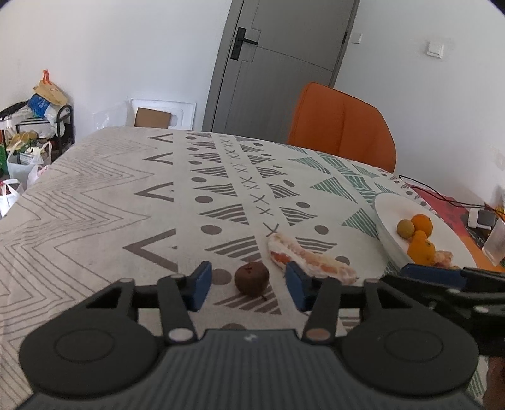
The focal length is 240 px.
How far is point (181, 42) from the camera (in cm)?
117.4
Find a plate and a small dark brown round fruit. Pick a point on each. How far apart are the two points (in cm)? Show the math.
Plate: at (393, 208), depth ≈ 30.2 cm
Small dark brown round fruit: at (251, 276), depth ≈ 16.1 cm
Difference across the image ≈ 21.8 cm
Depth difference = 30.2 - 16.1 = 14.1 cm
Straight-line distance = √(difference across the image² + depth difference²) = √(21.8² + 14.1²) = 26.0 cm
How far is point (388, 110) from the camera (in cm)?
106.0
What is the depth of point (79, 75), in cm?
109.1
